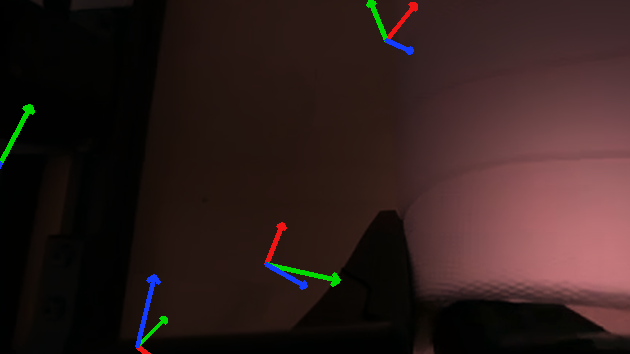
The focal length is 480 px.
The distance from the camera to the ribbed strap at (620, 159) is 7.3 centimetres.
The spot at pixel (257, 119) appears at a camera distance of 21.5 centimetres.
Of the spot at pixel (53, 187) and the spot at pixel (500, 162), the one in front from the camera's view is the spot at pixel (500, 162).
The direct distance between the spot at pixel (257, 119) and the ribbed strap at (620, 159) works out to 16.2 centimetres.
